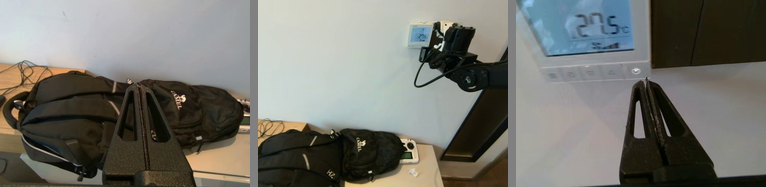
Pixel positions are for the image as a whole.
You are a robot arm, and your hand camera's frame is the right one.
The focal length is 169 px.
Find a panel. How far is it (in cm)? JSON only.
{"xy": [593, 63], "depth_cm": 11.9}
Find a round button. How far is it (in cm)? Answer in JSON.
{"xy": [635, 70], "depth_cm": 11.9}
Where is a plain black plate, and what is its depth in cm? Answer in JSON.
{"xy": [705, 31], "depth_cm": 10.3}
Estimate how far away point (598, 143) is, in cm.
22.8
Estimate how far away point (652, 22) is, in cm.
10.1
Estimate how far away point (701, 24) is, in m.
0.10
